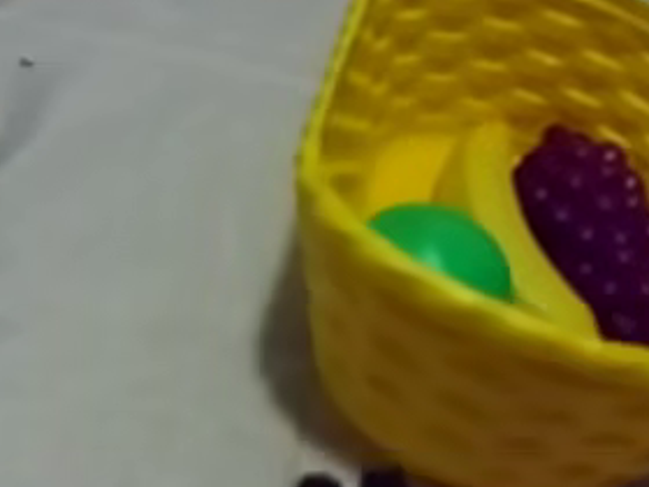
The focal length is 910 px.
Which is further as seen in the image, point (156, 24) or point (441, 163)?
point (156, 24)

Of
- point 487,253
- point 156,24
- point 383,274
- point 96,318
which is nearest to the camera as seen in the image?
point 383,274

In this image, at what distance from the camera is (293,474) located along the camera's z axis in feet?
0.98

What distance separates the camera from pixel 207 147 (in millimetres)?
408

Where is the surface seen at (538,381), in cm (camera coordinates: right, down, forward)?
(5.7, 3.6, 23.3)

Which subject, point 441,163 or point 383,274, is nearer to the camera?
point 383,274

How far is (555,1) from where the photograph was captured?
0.38 metres

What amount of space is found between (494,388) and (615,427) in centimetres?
3.8

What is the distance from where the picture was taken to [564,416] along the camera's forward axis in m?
0.24

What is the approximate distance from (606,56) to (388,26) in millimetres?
104

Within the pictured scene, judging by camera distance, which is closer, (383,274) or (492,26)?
(383,274)

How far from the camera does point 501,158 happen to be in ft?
1.27

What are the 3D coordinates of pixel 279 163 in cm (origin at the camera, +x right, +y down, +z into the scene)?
(-2.0, -3.6, 40.8)

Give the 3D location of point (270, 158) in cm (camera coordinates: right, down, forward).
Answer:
(-2.5, -3.8, 40.9)

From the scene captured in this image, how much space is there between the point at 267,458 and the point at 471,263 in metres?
0.10

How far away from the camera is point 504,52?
1.327ft

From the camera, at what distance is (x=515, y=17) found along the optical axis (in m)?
0.39

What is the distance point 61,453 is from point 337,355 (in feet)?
0.33

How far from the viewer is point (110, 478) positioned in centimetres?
28.5

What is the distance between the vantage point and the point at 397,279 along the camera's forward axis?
22.7cm

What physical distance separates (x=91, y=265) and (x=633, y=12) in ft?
0.84

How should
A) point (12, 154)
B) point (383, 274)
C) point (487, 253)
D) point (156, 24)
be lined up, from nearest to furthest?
point (383, 274), point (487, 253), point (12, 154), point (156, 24)

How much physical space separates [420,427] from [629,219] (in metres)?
0.14
